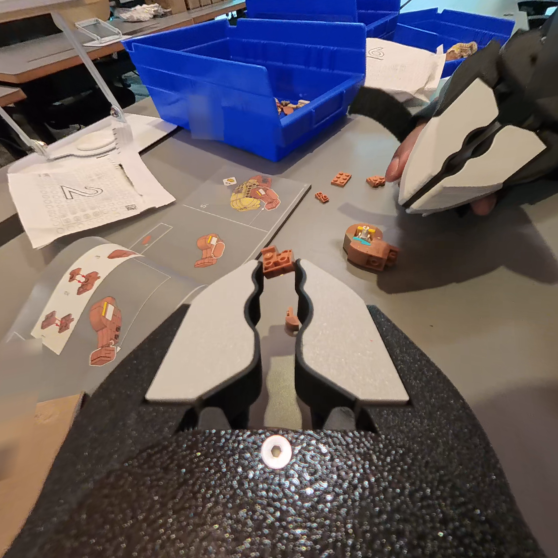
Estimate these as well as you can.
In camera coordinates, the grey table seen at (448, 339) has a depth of 17.5 cm.
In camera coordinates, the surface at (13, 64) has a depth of 121.2 cm.
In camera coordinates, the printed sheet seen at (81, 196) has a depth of 29.8 cm.
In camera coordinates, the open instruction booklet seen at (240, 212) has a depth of 27.5 cm.
